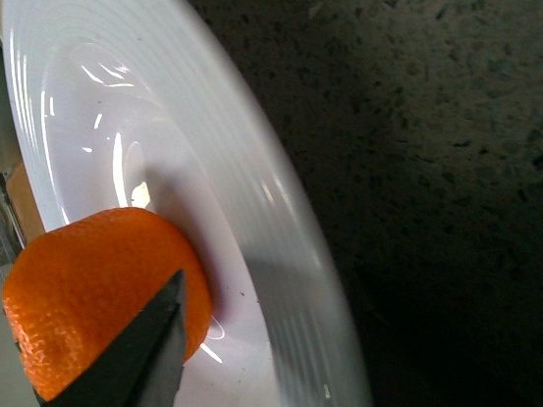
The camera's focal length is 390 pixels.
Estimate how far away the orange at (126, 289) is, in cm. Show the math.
Actual size ≈ 6.6 cm
Edges: (10, 325), (201, 267)
Size in pixels = √((201 - 10)² + (325 - 267)²) = 200 px
Distance from the camera = focal length × actual size / size in pixels = 390 × 6.6 / 200 = 12.9 cm
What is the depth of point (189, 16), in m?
0.067
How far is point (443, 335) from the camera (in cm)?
8.3
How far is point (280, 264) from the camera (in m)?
0.072
